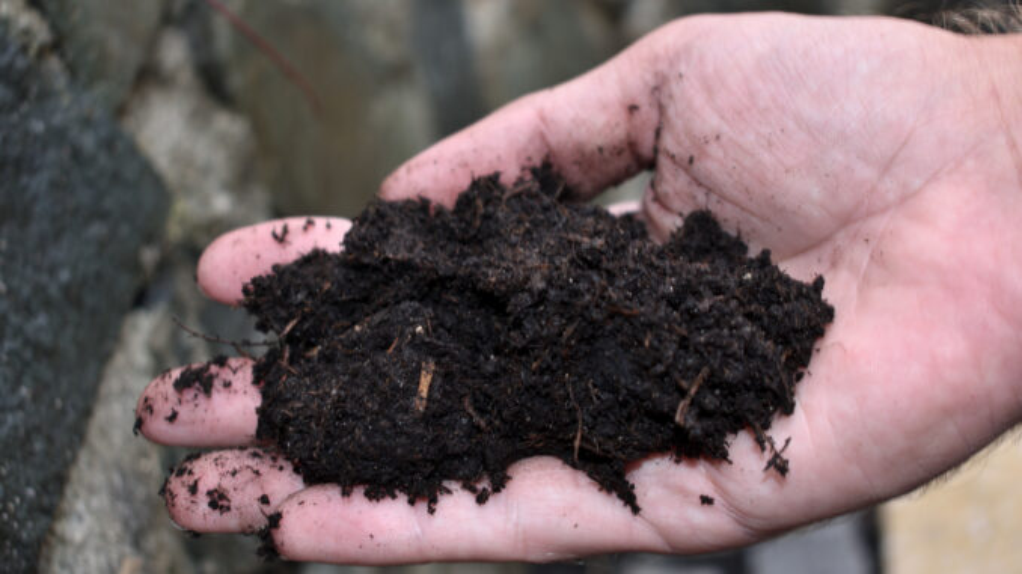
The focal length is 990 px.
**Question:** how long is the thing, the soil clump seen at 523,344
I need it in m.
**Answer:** 0.125 m.

